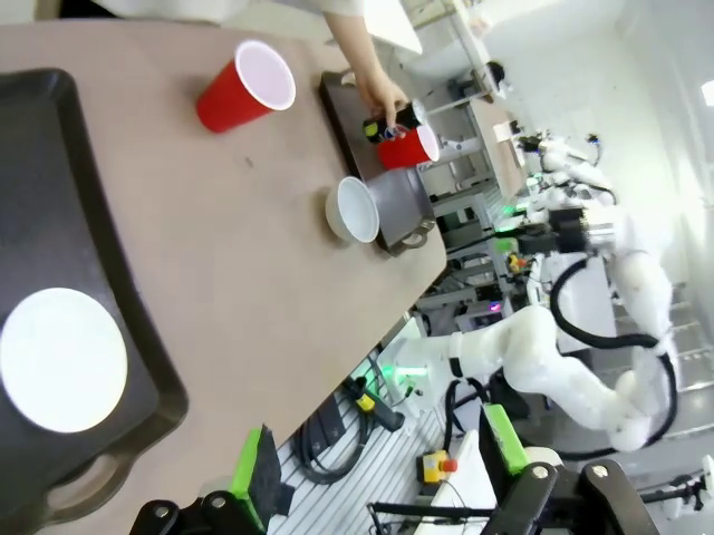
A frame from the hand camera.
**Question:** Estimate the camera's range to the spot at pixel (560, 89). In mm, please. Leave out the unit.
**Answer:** 3255

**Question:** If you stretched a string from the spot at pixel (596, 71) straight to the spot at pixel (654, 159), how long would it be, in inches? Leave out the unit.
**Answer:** 40.2

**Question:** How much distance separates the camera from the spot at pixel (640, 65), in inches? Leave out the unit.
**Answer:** 109.8

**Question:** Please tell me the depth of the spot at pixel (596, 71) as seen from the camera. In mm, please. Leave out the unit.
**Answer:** 3027

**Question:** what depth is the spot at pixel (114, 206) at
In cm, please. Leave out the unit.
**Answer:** 38.5

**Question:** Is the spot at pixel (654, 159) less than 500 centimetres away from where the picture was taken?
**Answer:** yes

